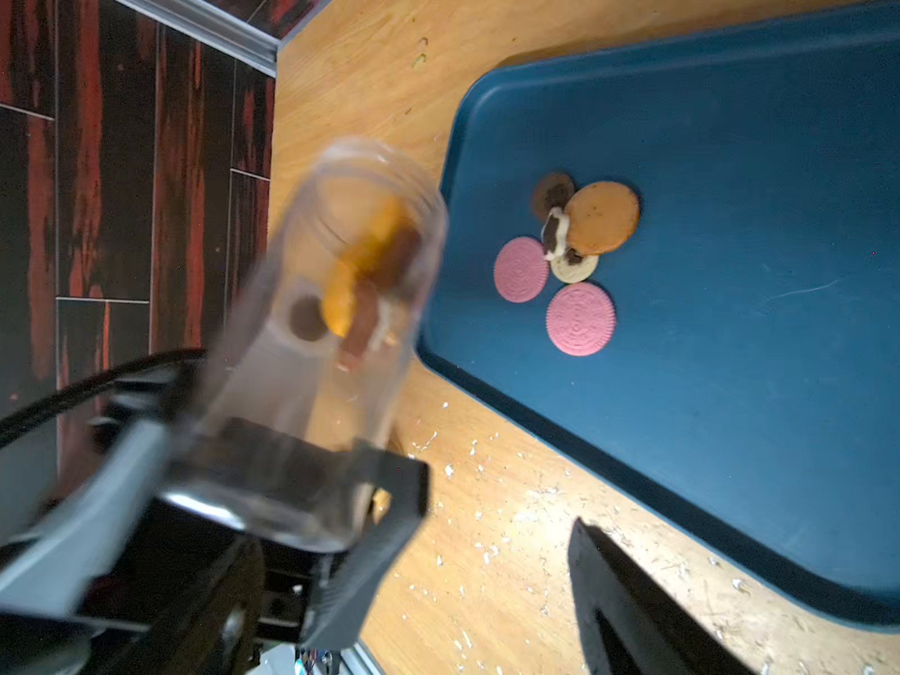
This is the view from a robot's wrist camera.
Q: you're the gripper. is the orange cookie at pixel [602, 207] less than 9 cm from your fingertips? Return a boolean.
A: false
Q: Before approaching the brown cookie at pixel [553, 190], how far must I move horizontally and vertically to be lined up? In cm, please. Tell me briefly.
A: 9.0 cm right and 5.6 cm up, then it's aligned.
Q: need to line the fingers up with the blue tray at pixel [756, 406], which way, left or right? Tell me briefly.
A: Hmm, right.
Q: From where this photo was taken, how far away is the brown cookie at pixel [553, 190]? In cm, please. Tell me briefly.
A: Somewhere near 24.8 cm.
Q: how far in front of the tool tip is the blue tray at pixel [756, 406], along the approach
In cm, please. Answer in a sentence.
A: I'd say 8.2 cm.
